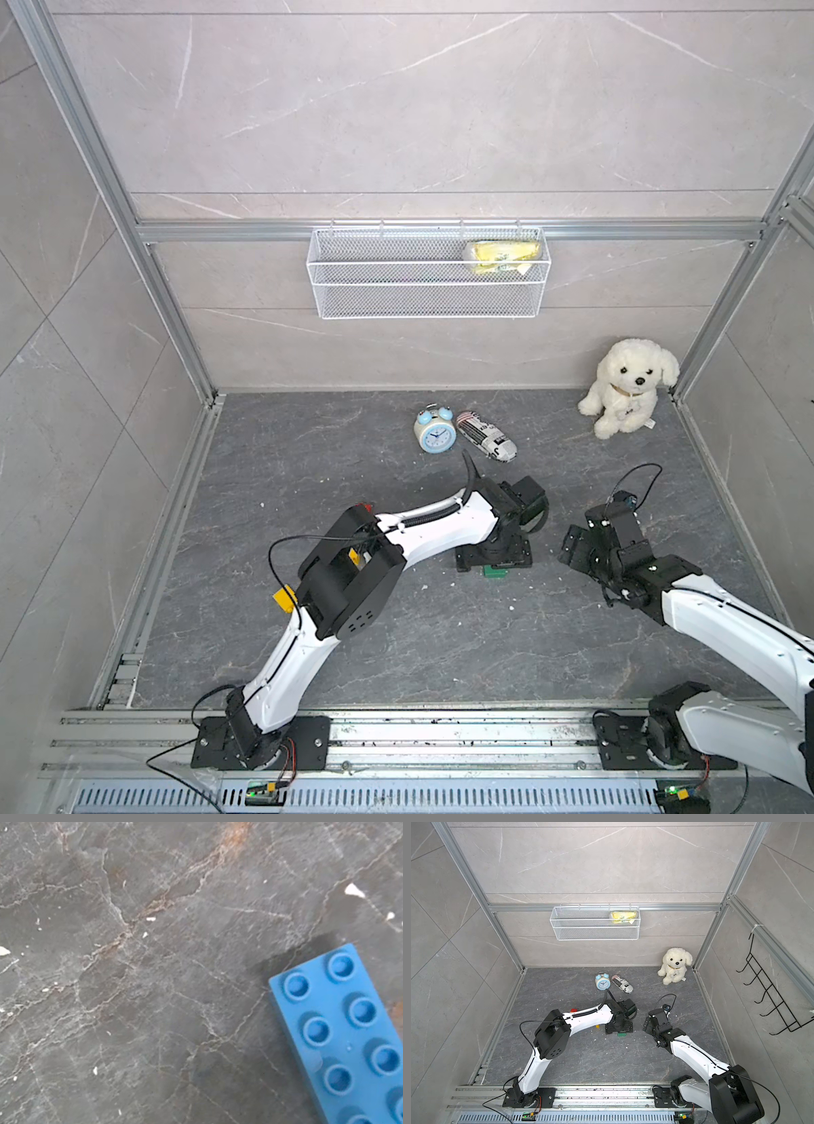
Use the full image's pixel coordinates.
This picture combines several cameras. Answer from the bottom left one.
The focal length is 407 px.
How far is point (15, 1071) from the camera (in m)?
0.18
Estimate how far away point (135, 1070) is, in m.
0.17
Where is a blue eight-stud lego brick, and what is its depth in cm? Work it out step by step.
Location: (356, 1054)
Edge pixels: (303, 1078), (397, 1033)
Apparent size = sqrt((397 - 303)**2 + (1078 - 1033)**2) = 104 px
Actual size ~ 3.3 cm
Distance from the camera = focal length * actual size / apparent size = 407 * 3.3 / 104 = 12.9 cm
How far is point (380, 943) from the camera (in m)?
0.16
